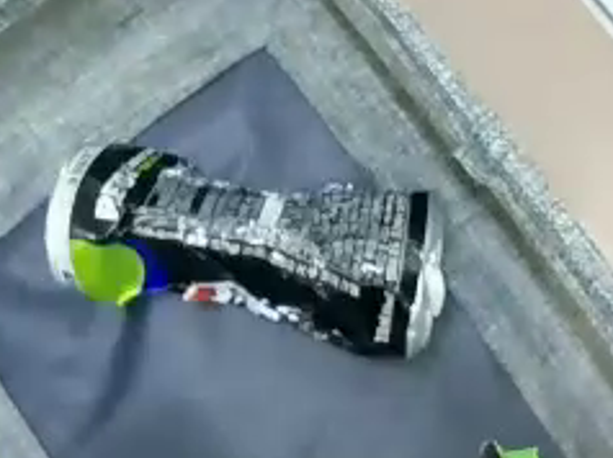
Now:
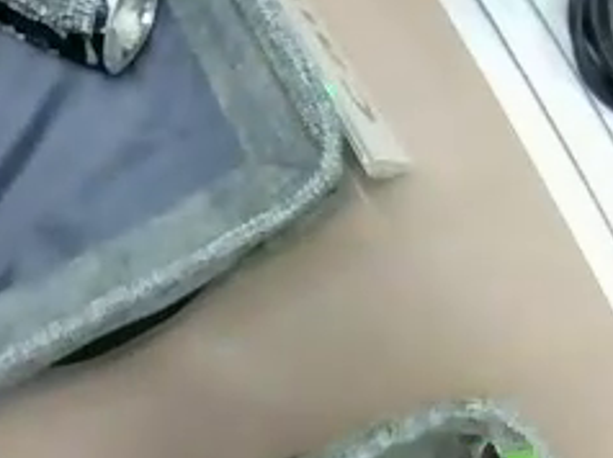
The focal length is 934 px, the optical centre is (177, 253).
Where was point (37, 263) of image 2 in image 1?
out of view
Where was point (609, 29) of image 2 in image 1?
out of view
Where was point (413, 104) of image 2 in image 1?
out of view
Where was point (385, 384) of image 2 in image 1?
out of view
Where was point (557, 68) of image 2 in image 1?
out of view
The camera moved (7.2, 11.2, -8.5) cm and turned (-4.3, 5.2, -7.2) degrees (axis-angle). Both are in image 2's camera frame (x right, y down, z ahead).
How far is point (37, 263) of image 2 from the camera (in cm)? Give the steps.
Same point in image 1: out of view, so can't triangulate
Depth ≈ 41.2 cm
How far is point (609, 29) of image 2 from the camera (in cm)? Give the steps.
Same point in image 1: out of view, so can't triangulate
Depth ≈ 50.1 cm
